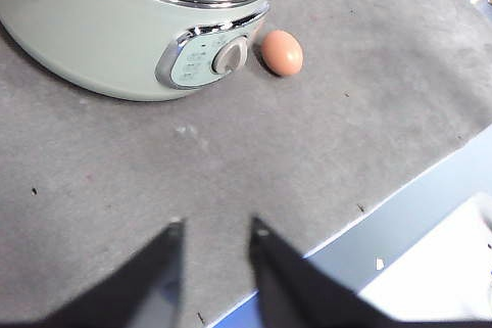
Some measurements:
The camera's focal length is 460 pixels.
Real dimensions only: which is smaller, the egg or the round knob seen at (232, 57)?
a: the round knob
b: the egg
a
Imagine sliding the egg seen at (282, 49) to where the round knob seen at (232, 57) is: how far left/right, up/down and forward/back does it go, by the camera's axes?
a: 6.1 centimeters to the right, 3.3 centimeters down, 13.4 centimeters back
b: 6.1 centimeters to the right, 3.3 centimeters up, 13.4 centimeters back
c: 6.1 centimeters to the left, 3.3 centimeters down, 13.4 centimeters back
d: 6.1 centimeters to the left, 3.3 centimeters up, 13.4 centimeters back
c
